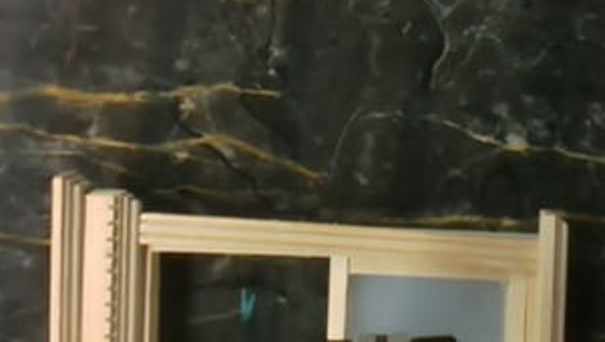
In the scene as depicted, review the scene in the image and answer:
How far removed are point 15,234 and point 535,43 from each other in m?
0.170

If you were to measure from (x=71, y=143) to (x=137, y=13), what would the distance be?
4.5 cm

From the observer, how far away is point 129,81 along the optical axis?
283 millimetres

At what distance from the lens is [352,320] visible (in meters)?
0.281

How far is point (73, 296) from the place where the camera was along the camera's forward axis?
0.272 meters

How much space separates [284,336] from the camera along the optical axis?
0.288 meters

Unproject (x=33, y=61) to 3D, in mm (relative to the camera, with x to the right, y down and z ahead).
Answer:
(-81, -34, 285)

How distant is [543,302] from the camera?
0.260 meters

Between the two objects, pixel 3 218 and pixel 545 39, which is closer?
pixel 545 39

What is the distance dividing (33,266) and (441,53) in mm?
141

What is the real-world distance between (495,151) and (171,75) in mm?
102

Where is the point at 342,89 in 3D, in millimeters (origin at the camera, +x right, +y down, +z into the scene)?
(12, -25, 278)

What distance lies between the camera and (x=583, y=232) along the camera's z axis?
0.905ft

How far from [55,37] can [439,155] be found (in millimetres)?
122

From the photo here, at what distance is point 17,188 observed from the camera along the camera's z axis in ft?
0.953

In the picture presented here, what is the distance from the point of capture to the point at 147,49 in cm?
28.1

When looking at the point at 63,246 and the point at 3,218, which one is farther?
the point at 3,218

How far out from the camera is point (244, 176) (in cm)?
28.4

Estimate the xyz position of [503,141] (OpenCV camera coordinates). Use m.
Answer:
(0.062, -0.009, 0.275)

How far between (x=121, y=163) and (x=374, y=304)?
0.089 metres
